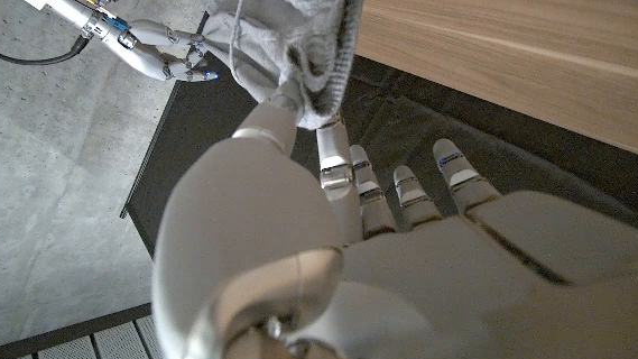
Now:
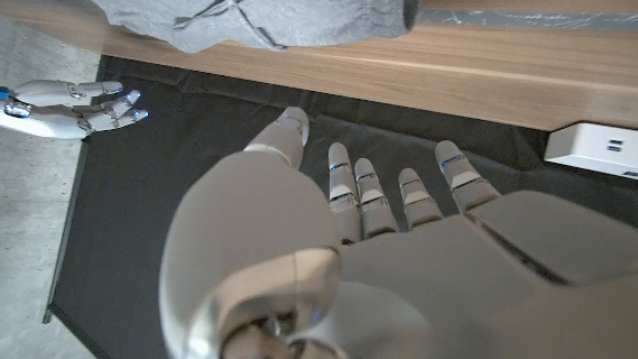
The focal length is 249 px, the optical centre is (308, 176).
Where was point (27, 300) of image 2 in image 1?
[113, 194]
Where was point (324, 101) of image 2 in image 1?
[411, 83]
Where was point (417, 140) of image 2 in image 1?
[508, 146]
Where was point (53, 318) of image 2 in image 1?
[127, 215]
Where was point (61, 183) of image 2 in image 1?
[155, 108]
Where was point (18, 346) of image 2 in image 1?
[100, 228]
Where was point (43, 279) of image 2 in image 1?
[126, 183]
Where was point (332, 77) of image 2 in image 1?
[428, 56]
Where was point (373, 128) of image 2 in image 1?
[459, 122]
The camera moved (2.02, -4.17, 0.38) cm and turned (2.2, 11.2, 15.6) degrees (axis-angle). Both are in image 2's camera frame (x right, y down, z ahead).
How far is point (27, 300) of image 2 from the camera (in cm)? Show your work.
In image 1: (113, 194)
Lens distortion: small, but non-square pixels can throw off triangulation
Depth by eye ≈ 92.4 cm
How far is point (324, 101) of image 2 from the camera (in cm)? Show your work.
In image 1: (411, 83)
Lens distortion: small, but non-square pixels can throw off triangulation
Depth by eye ≈ 53.6 cm
